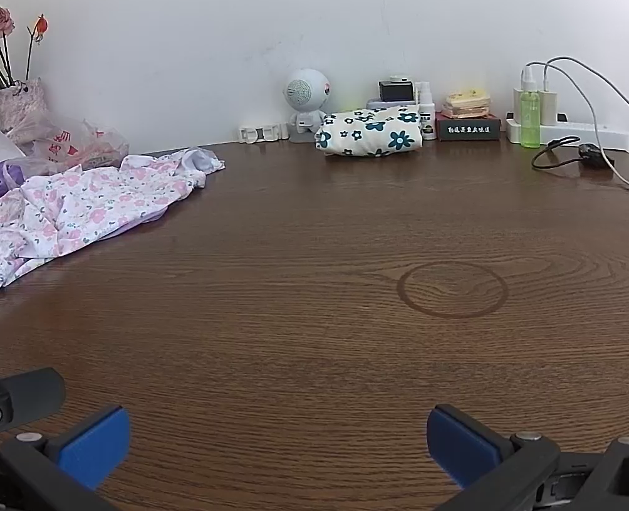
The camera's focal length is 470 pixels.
Looking from the camera, how much further away is the point at x=166, y=25 than the point at x=252, y=318? Reply in plain English. -> It's 53.3 cm farther away.
For the point at x=309, y=348 and the point at x=568, y=185, whose distance to the camera is larger? Reply in plain English. -> My answer is the point at x=568, y=185.
How far off is the point at x=618, y=481 from the point at x=568, y=185? Reply in plain English. -> That's roughly 50.5 cm.
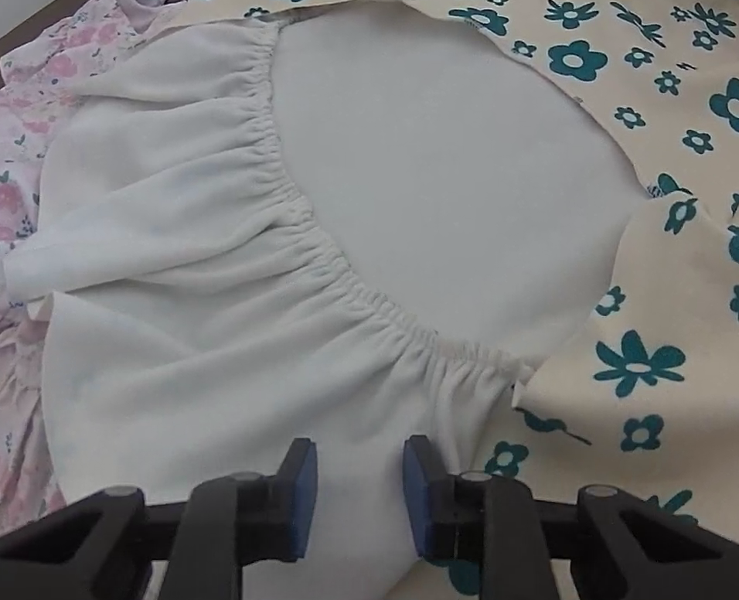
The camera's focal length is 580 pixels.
Looking from the camera, how much further away is the point at x=135, y=172 than the point at x=645, y=306? Reply in plain English. -> It's 8.7 cm farther away.
For the point at x=318, y=134 and the point at x=143, y=296, whose distance to the camera is larger? Reply in plain English. -> My answer is the point at x=318, y=134.
How far off is the point at x=143, y=296 from the point at x=564, y=28? Reply in plain English. -> That's roughly 23.7 cm.
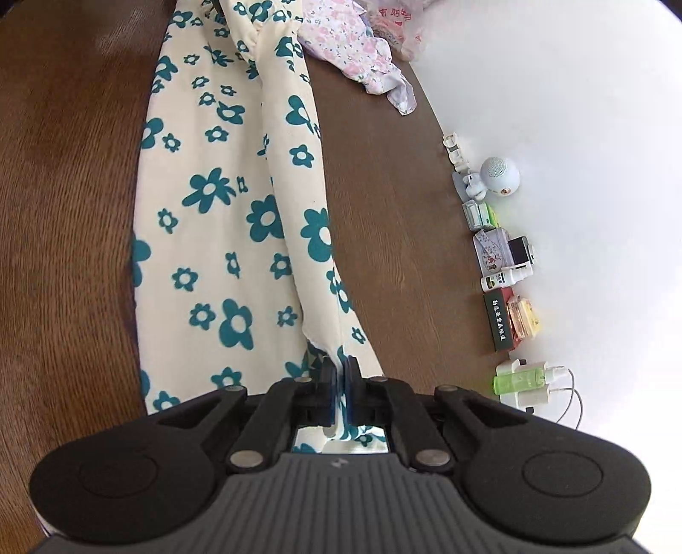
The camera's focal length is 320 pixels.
Looking from the camera, how much further away is the point at x=529, y=369 than the point at x=342, y=112? Reply in plain English. -> It's 11.7 cm farther away.
For the point at x=328, y=195 and the point at x=559, y=376, whose distance to the camera is larger? Reply in plain English. -> My answer is the point at x=559, y=376.
How far off is the point at x=559, y=376 from the point at x=339, y=24? Reply in plain English. -> That's roughly 62.9 cm.
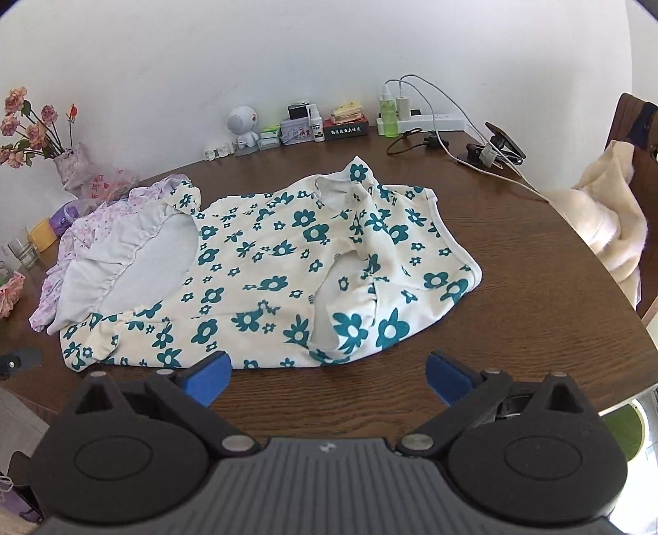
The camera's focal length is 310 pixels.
Looking from the camera, how much further away is the point at x=392, y=98 than the point at x=319, y=333? Reply in plain English. -> It's 36.6 cm farther away.
For the point at x=98, y=245 and the point at x=139, y=281, whose distance to the camera is larger? Reply in plain English. -> My answer is the point at x=98, y=245.
How far off is the point at x=397, y=223 from the point at x=98, y=245? Reply in plain English. -> That's roughly 49.4 cm.
